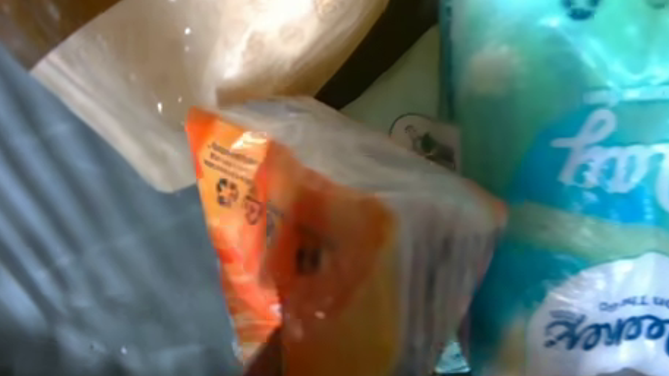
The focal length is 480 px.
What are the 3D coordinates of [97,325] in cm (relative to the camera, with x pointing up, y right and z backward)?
(-4.6, -7.9, -15.9)

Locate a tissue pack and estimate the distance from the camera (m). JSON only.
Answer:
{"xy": [630, 171], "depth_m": 0.071}

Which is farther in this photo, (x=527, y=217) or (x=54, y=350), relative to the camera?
(x=54, y=350)

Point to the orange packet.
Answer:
[337, 272]

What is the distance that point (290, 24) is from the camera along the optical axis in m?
0.077

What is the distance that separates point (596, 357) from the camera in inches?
3.22

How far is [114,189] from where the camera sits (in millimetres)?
138

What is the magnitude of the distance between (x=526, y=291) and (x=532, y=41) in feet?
0.134

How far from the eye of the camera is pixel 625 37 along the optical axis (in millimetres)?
68

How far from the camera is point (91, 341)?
16.1 centimetres

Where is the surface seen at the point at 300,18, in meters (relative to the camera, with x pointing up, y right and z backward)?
(0.027, -0.005, -0.076)

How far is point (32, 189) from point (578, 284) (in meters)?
0.144

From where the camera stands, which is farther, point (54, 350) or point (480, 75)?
point (54, 350)

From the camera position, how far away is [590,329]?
80 millimetres

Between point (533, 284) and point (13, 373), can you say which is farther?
point (13, 373)

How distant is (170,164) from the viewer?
0.113 meters

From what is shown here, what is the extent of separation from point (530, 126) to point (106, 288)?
0.451 feet

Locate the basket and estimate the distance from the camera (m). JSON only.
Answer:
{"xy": [0, 258], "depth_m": 0.149}

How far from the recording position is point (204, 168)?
82 millimetres

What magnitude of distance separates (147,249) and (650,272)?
0.424 feet
